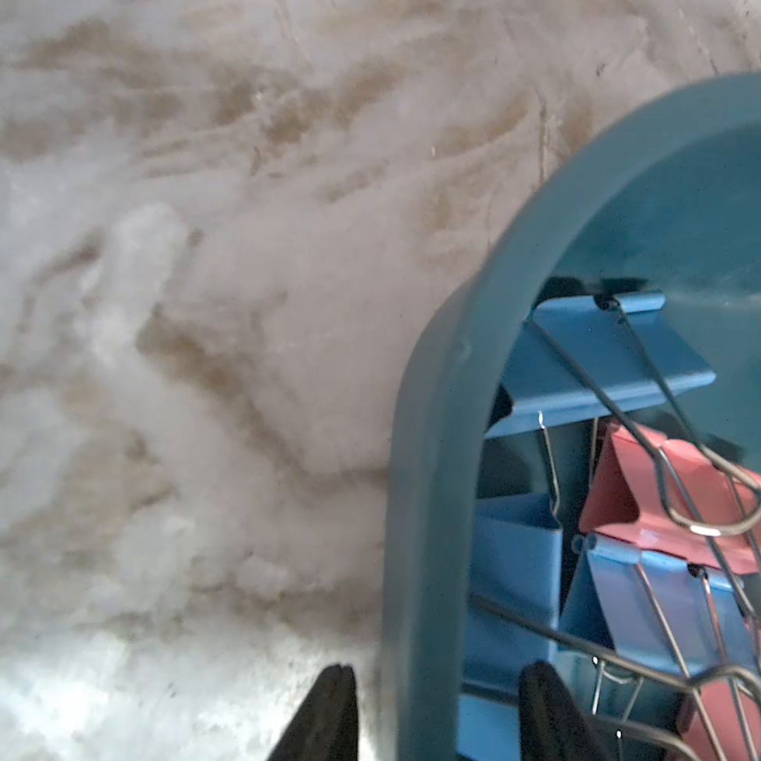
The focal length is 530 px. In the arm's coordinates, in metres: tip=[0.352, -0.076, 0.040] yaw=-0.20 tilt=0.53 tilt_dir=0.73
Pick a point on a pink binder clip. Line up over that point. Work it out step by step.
Pink binder clip: at (623, 512)
Spot straight below the gripper: (401, 612)
Offset right in the image ≈ 0.045 m
Offset up in the image ≈ 0.023 m
Image right, in the arm's axes = (cos(yaw), sin(yaw)) = (cos(-0.20), sin(-0.20)) = (0.980, -0.199)
Image up, in the arm's axes = (-sin(yaw), cos(yaw)) = (0.199, 0.980)
Move = offset right × image right + offset up × image up = 0.045 × (0.980, -0.199) + 0.023 × (0.199, 0.980) = (0.049, 0.014) m
Goal = tip + move = (0.352, -0.076) + (0.049, 0.014) = (0.401, -0.062) m
Distance to move = √(0.049² + 0.014²) = 0.051 m
Lined up before the move (within 0.02 m)? 0.051 ≥ 0.02, so no
